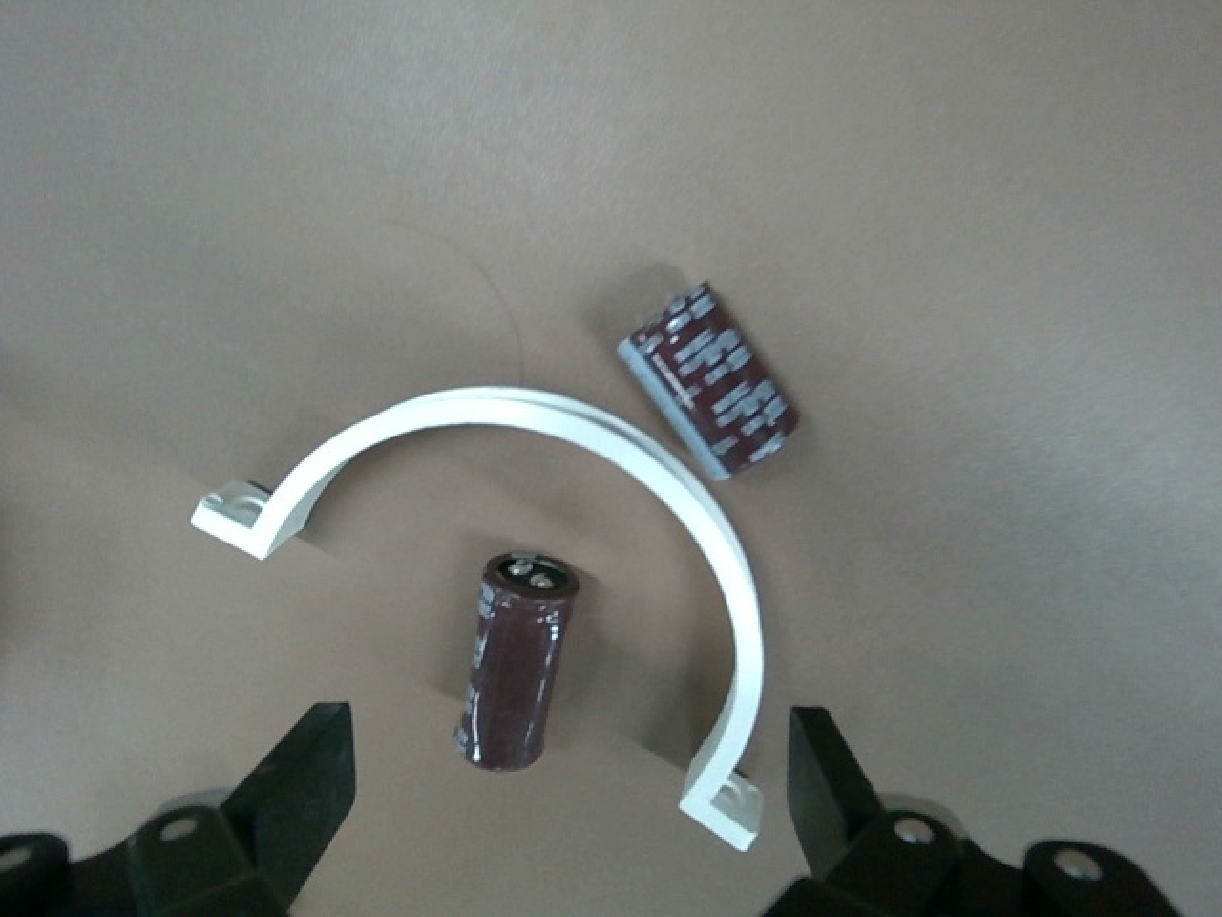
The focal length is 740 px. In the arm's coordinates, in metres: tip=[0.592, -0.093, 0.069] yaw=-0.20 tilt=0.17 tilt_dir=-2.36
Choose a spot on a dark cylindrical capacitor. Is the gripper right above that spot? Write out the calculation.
Dark cylindrical capacitor: at (527, 591)
Spot straight below the gripper: (607, 604)
Error right in the image ≈ -0.020 m
Error up in the image ≈ 0.014 m
Image right, in the arm's axes = (cos(yaw), sin(yaw)) = (cos(-0.20), sin(-0.20)) = (0.980, -0.199)
Image up, in the arm's axes = (-sin(yaw), cos(yaw)) = (0.199, 0.980)
Move = error right * image right + error up * image up = -0.020 * (0.980, -0.199) + 0.014 * (0.199, 0.980) = (-0.017, 0.018) m
New position = tip + move = (0.592, -0.093) + (-0.017, 0.018) = (0.575, -0.075) m
Length of the move = sqrt((-0.017)^2 + 0.018^2) = 0.025 m
Lined up (within 0.02 m)? 0.025 >= 0.02, so no
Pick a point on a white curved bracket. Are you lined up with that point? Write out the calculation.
White curved bracket: at (249, 516)
Spot straight below the gripper: (607, 604)
Error right in the image ≈ -0.109 m
Error up in the image ≈ 0.033 m
Image right, in the arm's axes = (cos(yaw), sin(yaw)) = (cos(-0.20), sin(-0.20)) = (0.980, -0.199)
Image up, in the arm's axes = (-sin(yaw), cos(yaw)) = (0.199, 0.980)
Move = error right * image right + error up * image up = -0.109 * (0.980, -0.199) + 0.033 * (0.199, 0.980) = (-0.100, 0.054) m
New position = tip + move = (0.592, -0.093) + (-0.100, 0.054) = (0.492, -0.039) m
Length of the move = sqrt((-0.100)^2 + 0.054^2) = 0.114 m
Lined up (within 0.02 m)? 0.114 >= 0.02, so no
